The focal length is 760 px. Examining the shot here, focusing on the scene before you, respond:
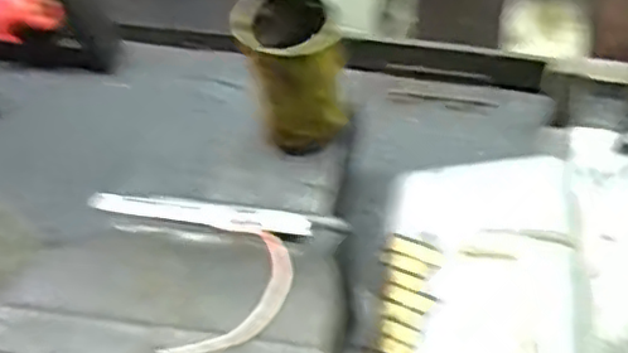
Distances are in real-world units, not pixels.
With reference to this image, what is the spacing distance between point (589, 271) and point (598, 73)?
27.4 cm

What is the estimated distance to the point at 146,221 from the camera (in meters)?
0.572

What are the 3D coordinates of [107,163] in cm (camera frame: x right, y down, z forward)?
(-21.8, -1.2, 86.5)

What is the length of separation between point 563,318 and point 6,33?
0.707 metres

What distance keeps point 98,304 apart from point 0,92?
55.2cm

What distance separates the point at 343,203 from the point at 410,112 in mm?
136

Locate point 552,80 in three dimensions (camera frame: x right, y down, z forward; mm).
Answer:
(254, -103, 785)

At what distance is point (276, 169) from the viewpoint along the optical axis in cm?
64.7

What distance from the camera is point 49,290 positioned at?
46.4cm

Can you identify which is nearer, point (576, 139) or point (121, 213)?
point (121, 213)

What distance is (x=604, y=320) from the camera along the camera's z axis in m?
0.653

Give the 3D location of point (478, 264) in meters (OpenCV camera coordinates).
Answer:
(0.115, 0.061, 0.516)

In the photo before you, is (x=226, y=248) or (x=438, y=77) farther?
(x=438, y=77)

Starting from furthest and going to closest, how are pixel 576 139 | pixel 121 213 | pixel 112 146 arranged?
pixel 112 146, pixel 576 139, pixel 121 213

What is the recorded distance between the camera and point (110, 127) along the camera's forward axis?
2.954ft

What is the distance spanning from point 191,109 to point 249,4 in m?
0.280

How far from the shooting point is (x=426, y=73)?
2.917 ft

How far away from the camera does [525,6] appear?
41.33 inches

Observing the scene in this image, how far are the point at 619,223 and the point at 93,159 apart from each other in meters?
0.567

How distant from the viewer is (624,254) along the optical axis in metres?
0.700

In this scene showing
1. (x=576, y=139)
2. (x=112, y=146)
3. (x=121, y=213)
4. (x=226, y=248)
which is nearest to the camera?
(x=226, y=248)

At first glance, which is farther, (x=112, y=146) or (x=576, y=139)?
(x=112, y=146)

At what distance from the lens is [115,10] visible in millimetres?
1180
